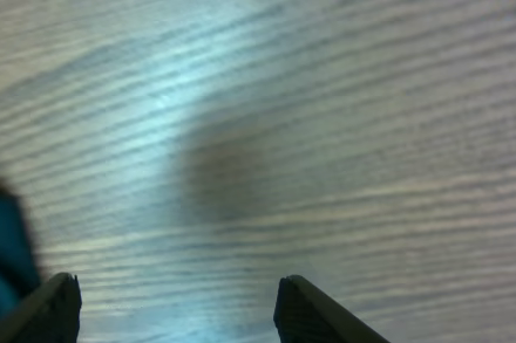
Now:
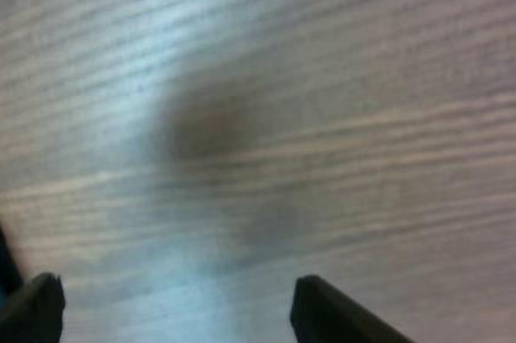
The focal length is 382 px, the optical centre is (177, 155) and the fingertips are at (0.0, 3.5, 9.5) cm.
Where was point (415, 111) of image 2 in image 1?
[431, 182]
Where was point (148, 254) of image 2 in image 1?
[173, 312]
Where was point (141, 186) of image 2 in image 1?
[169, 246]
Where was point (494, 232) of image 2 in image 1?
out of view
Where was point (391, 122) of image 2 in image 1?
[408, 191]
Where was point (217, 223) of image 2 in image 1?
[240, 283]
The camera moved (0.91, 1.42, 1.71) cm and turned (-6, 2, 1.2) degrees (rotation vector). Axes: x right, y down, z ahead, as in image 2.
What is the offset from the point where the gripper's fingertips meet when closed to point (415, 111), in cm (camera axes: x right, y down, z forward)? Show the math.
Match in image 1: (431, 182)
Lens distortion: small
Without the rotation = (431, 182) rotated by (6, -2, -1.2) degrees = (412, 137)
Disparity in y = 137 − 111 = 26 px
Pixels from centre = 137 − 155 = -18 px
Depth = (focal length × move down − pixels from centre × move ahead) / disparity = (382 × 1.42 − (-18) × 1.71) / 26 = (542.44 − (-30.78)) / 26 = 573.22 / 26 = 22.0 cm
Right of the camera ≈ 13.9 cm
Down from the camera ≈ -2.5 cm
Offset = (right, down, depth) − fingertips = (13.9, -2.5, 22.0) − (0.0, 3.5, 9.5) = (13.9, -6.0, 12.5) cm
Would the fingertips close on that exact spot? no
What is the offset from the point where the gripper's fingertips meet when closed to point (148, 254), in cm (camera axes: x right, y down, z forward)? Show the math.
Match in image 1: (173, 312)
Lens distortion: small
Without the rotation = (173, 312) rotated by (6, -2, -1.2) degrees = (163, 267)
Disparity in x = 163 − 148 = 15 px
Pixels from centre = 163 − 177 = -14 px
Depth = (focal length × move right − pixels from centre × move ahead) / disparity = (382 × 0.91 − (-14) × 1.71) / 15 = (347.62 − (-23.94)) / 15 = 371.56 / 15 = 24.8 cm
Right of the camera = (x − centre x) × depth / focal length = (148 − 177) × 24.8 / 382 = -1.9 cm
Down from the camera = (y − centre y) × depth / focal length = (254 − 155) × 24.8 / 382 = 6.4 cm
Offset = (right, down, depth) − fingertips = (-1.9, 6.4, 24.8) − (0.0, 3.5, 9.5) = (-1.9, 2.9, 15.3) cm
Would the fingertips close on that exact spot? no
